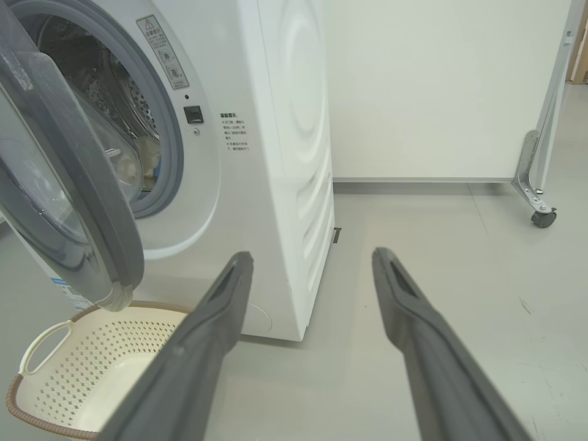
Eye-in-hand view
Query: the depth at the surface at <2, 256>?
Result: 1.120 metres
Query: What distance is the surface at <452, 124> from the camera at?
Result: 0.922 metres
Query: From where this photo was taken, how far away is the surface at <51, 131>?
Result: 0.241 metres
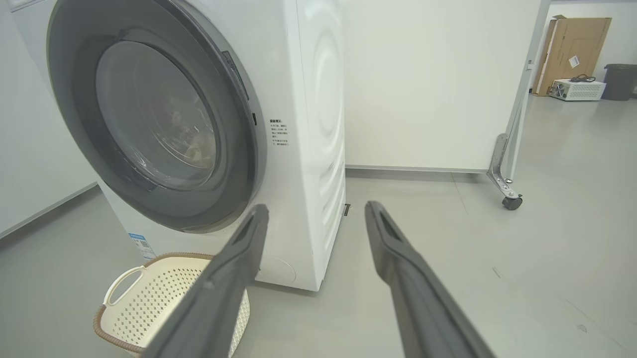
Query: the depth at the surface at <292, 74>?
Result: 0.375 metres
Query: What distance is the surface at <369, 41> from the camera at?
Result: 0.903 metres
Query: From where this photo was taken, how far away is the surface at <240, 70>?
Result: 0.385 metres
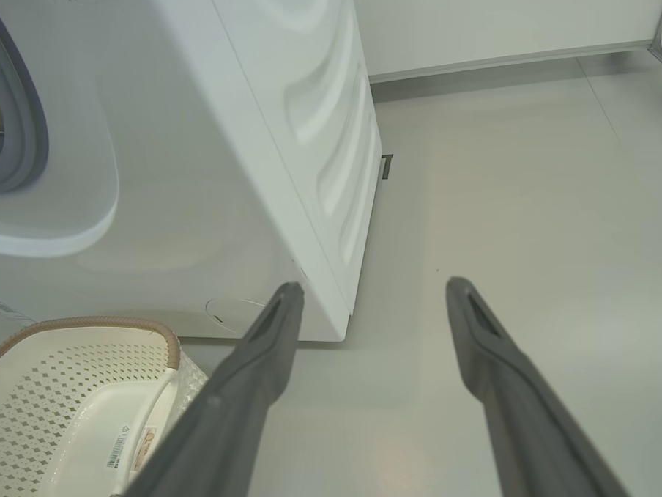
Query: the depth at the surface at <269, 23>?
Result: 0.293 metres
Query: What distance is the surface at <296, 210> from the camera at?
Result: 0.341 metres
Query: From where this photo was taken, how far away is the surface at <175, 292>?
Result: 0.444 metres
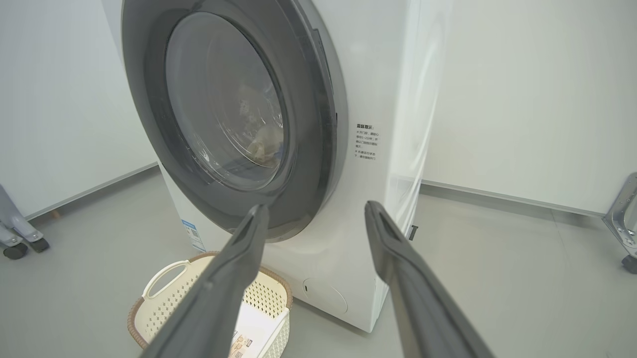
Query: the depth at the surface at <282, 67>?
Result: 0.295 metres
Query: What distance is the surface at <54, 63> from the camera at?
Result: 0.842 metres
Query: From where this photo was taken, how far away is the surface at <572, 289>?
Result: 0.609 metres
